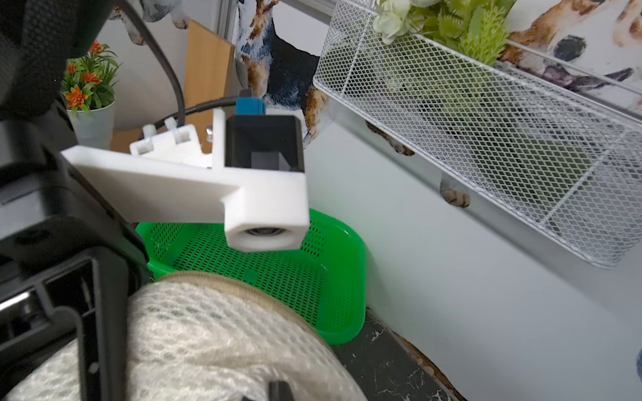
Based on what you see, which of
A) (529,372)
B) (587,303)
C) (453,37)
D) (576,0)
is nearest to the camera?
(453,37)

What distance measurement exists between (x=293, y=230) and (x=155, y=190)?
0.057m

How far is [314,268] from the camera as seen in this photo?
0.669 metres

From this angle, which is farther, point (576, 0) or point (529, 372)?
point (529, 372)

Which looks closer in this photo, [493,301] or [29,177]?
[29,177]

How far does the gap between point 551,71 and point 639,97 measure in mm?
80

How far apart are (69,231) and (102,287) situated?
2.0cm

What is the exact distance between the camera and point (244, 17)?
0.729 m

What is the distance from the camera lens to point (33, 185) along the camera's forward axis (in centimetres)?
7.8

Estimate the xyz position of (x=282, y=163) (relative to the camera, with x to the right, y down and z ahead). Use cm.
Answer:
(-1.7, -1.4, 13.6)

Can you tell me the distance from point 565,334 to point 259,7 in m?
0.754

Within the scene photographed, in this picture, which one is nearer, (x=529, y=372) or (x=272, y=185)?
(x=272, y=185)

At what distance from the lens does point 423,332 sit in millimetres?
616

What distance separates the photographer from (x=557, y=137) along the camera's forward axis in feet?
1.104

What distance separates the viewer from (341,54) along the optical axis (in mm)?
444

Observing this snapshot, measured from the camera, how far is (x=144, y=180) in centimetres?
11.3

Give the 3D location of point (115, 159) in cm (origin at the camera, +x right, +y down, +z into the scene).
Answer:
(-7.7, -1.4, 10.8)

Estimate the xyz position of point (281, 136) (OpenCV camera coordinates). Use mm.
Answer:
(-18, -25, 139)

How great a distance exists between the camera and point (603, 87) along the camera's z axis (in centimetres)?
40.8

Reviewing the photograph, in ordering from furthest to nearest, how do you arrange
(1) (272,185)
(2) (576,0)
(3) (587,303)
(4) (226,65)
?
(4) (226,65), (3) (587,303), (2) (576,0), (1) (272,185)

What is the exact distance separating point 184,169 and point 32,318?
0.067m

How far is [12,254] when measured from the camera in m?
0.078

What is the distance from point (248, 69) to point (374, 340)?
617 mm
